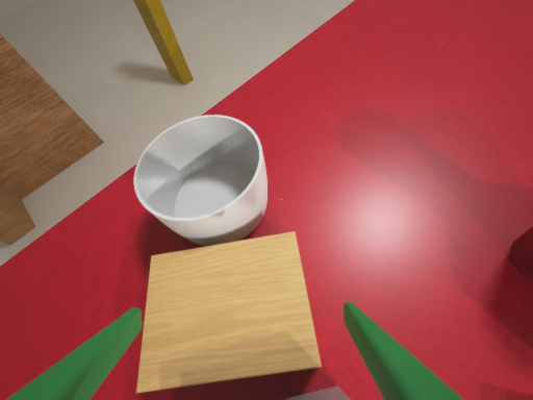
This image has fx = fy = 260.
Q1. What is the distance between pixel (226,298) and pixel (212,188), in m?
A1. 0.147 m

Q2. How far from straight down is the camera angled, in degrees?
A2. 31°

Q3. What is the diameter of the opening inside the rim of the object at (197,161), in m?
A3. 0.119 m

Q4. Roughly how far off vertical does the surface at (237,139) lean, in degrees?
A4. 2°

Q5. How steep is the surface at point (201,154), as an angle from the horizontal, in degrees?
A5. 84°

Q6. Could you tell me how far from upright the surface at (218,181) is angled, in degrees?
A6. 90°

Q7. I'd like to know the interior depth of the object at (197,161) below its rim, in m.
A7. 0.071 m

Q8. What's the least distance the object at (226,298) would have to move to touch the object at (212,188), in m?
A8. 0.012 m

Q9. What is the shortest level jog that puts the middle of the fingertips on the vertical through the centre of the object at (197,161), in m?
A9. 0.156 m

